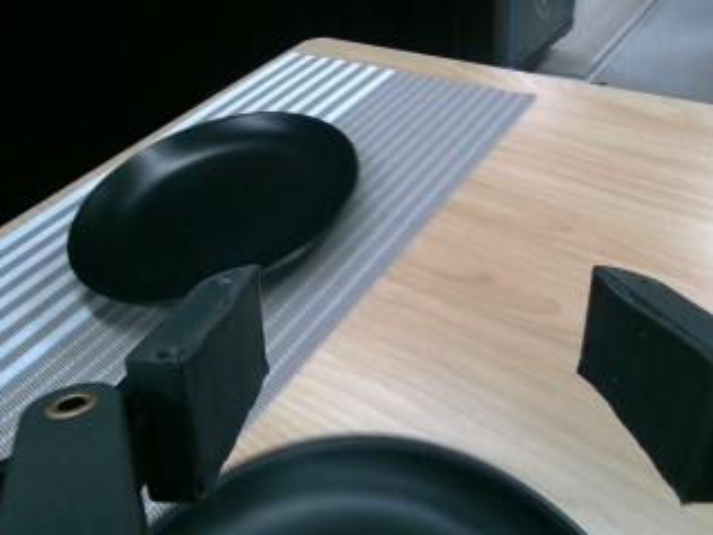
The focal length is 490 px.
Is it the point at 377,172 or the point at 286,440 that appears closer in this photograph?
the point at 286,440

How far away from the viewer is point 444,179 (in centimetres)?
36.0

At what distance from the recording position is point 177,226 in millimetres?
372

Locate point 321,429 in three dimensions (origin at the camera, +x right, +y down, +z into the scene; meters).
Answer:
(-0.017, 0.081, 0.243)

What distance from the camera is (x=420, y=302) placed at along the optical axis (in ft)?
0.937

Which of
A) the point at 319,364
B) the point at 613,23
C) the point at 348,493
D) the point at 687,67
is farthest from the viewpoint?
the point at 613,23

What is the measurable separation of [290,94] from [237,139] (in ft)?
0.349

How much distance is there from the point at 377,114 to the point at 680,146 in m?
0.245

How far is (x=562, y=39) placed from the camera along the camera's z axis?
1.860 m

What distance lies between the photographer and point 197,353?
0.070m

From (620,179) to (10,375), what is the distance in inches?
16.31

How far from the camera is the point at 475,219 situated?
0.324m

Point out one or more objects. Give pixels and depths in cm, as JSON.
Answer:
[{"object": "mat", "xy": [388, 163], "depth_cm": 38.5}]

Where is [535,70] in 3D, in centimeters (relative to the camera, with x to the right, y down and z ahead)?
(66.0, -72.4, 173.6)

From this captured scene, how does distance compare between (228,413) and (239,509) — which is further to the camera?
(239,509)

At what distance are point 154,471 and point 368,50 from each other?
546 mm

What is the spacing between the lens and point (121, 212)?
15.07 inches

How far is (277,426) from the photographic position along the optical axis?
0.815 ft
